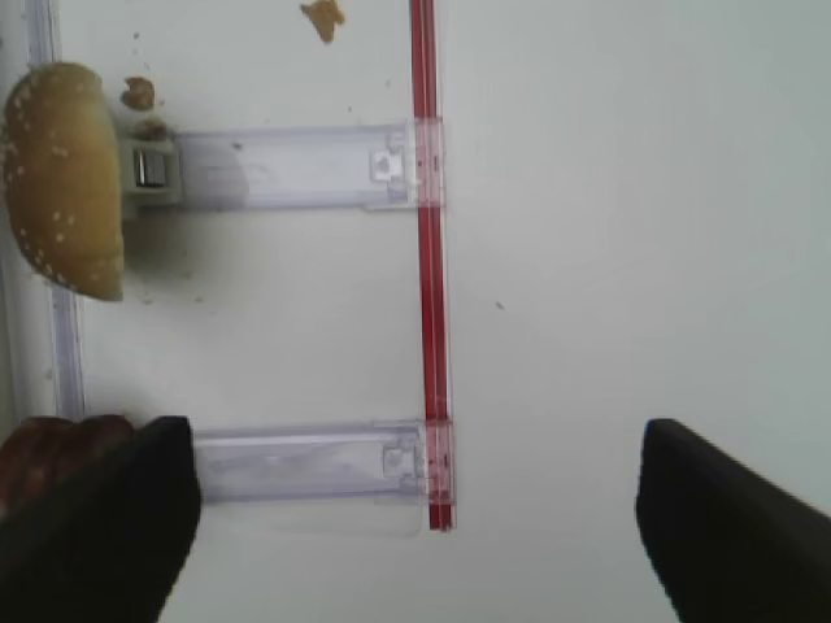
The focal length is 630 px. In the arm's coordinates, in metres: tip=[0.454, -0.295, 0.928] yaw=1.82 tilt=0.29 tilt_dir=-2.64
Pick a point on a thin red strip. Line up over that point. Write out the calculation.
Thin red strip: pixel (425, 83)
Spot straight below the gripper: (442, 329)
Error right in the image: about -0.009 m
Error up in the image: about 0.107 m
Image right, in the arm's axes = (cos(yaw), sin(yaw)) = (cos(1.82), sin(1.82)) = (-0.247, 0.969)
Image up, in the arm's axes = (-sin(yaw), cos(yaw)) = (-0.969, -0.247)
Move = error right * image right + error up * image up = -0.009 * (-0.247, 0.969) + 0.107 * (-0.969, -0.247) = (-0.101, -0.035) m
Target = tip + move = (0.454, -0.295) + (-0.101, -0.035) = (0.353, -0.330) m
Distance to move = sqrt((-0.101)^2 + (-0.035)^2) = 0.107 m
Lined up to begin with (within 0.02 m)? 0.107 >= 0.02, so no
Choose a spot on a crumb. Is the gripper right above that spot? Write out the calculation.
Crumb: pixel (139, 96)
Spot straight below the gripper: (442, 329)
Error right in the image: about -0.132 m
Error up in the image: about 0.100 m
Image right, in the arm's axes = (cos(yaw), sin(yaw)) = (cos(1.82), sin(1.82)) = (-0.247, 0.969)
Image up, in the arm's axes = (-sin(yaw), cos(yaw)) = (-0.969, -0.247)
Move = error right * image right + error up * image up = -0.132 * (-0.247, 0.969) + 0.100 * (-0.969, -0.247) = (-0.064, -0.153) m
Target = tip + move = (0.454, -0.295) + (-0.064, -0.153) = (0.390, -0.448) m
Distance to move = sqrt((-0.064)^2 + (-0.153)^2) = 0.166 m
Lined up (within 0.02 m)? 0.166 >= 0.02, so no
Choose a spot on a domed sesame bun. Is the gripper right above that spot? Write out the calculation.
Domed sesame bun: pixel (59, 142)
Spot straight below the gripper: (442, 329)
Error right in the image: about -0.115 m
Error up in the image: about 0.070 m
Image right, in the arm's axes = (cos(yaw), sin(yaw)) = (cos(1.82), sin(1.82)) = (-0.247, 0.969)
Image up, in the arm's axes = (-sin(yaw), cos(yaw)) = (-0.969, -0.247)
Move = error right * image right + error up * image up = -0.115 * (-0.247, 0.969) + 0.070 * (-0.969, -0.247) = (-0.039, -0.129) m
Target = tip + move = (0.454, -0.295) + (-0.039, -0.129) = (0.415, -0.424) m
Distance to move = sqrt((-0.039)^2 + (-0.129)^2) = 0.135 m
Lined up (within 0.02 m)? 0.135 >= 0.02, so no
